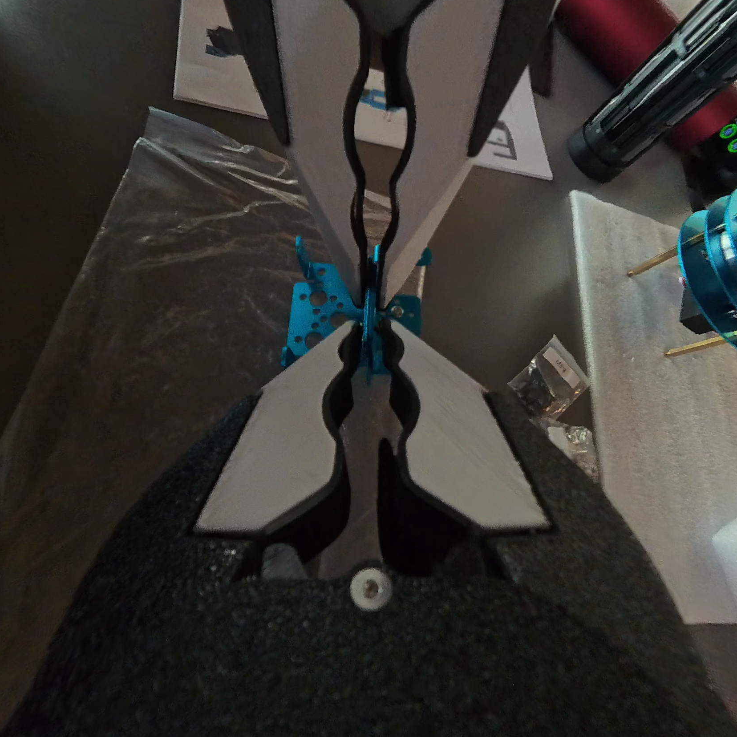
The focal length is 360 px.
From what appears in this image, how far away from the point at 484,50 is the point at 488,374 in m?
0.165

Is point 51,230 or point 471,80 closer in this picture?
point 471,80

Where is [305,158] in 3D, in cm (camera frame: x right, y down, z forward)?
(-2.0, -7.0, 11.7)

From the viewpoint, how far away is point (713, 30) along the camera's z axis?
217 mm

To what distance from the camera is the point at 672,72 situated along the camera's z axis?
9.50 inches

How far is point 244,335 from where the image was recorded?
0.189 m

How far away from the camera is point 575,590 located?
0.055m

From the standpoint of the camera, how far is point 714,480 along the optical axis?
254 mm

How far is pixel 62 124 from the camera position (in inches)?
7.47

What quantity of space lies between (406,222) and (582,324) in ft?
0.667

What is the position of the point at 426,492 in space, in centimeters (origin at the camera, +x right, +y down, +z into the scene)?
(1.1, 2.4, 7.0)

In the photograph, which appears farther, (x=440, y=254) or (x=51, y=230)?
(x=440, y=254)

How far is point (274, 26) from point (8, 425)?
7.02 inches

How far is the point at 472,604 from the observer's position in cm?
5.0

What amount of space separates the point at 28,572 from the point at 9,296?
117 millimetres

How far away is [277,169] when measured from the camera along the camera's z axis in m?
0.221

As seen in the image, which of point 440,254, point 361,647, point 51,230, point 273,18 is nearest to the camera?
point 361,647

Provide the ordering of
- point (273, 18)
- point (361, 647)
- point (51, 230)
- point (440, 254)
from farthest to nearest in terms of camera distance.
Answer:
point (440, 254) → point (51, 230) → point (273, 18) → point (361, 647)

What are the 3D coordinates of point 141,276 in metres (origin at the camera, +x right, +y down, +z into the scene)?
(-0.114, -0.047, 0.182)

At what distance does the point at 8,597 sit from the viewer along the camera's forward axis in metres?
0.138

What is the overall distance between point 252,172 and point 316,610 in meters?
0.234

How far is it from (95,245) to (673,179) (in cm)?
49.8
